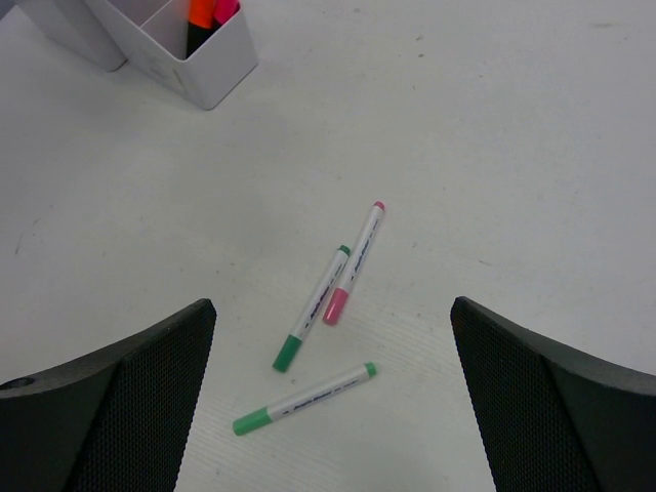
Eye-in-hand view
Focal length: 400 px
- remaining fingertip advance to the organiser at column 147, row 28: 333 mm
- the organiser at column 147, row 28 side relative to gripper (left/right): Left
